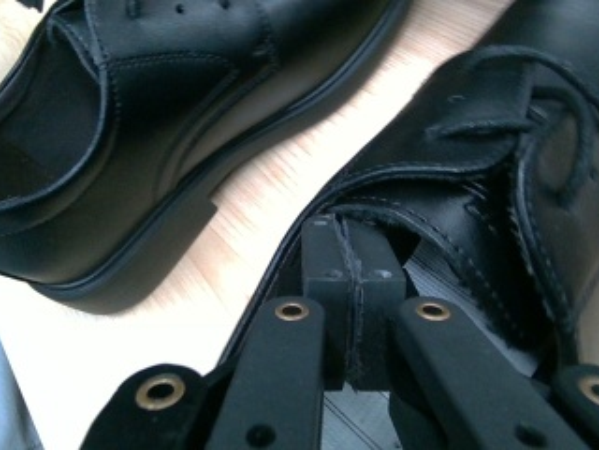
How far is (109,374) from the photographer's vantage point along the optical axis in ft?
0.688

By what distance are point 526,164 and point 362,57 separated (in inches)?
6.00

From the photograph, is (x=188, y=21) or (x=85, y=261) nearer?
(x=188, y=21)

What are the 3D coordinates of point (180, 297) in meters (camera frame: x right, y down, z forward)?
(-0.062, 0.038, 0.213)

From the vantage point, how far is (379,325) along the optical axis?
0.080 m

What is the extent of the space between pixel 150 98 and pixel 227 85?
0.109ft

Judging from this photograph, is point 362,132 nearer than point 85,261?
No

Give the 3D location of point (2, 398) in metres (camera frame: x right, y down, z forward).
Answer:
(-0.167, 0.098, 0.230)

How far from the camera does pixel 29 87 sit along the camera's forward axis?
0.617 feet

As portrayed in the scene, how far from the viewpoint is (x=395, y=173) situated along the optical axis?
9.3 cm

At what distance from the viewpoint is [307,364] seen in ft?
0.193

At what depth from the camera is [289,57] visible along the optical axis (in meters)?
0.183

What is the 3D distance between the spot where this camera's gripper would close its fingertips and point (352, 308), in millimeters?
34

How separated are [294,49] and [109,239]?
4.66 inches

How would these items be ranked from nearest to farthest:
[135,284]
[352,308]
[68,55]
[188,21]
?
[352,308] < [188,21] < [68,55] < [135,284]

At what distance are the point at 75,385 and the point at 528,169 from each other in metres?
0.231

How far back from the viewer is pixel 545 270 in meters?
0.077

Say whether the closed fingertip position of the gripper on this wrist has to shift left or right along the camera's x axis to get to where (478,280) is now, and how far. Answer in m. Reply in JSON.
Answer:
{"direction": "right", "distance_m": 0.026}

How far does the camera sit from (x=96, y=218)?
16.7 cm

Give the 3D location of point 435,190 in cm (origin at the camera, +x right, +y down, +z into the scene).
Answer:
(2.9, -0.7, 8.8)

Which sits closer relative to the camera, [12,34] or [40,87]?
[40,87]

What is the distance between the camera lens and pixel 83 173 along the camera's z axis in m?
0.150

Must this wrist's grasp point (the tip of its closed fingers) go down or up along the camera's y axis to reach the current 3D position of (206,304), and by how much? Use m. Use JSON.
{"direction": "down", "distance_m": 0.034}

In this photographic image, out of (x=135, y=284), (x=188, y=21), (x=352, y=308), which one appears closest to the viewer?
(x=352, y=308)

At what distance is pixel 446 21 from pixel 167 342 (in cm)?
22.9

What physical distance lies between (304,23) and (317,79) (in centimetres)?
2.9

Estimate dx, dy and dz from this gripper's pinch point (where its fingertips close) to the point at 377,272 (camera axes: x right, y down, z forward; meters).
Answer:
(0.005, 0.003, -0.032)
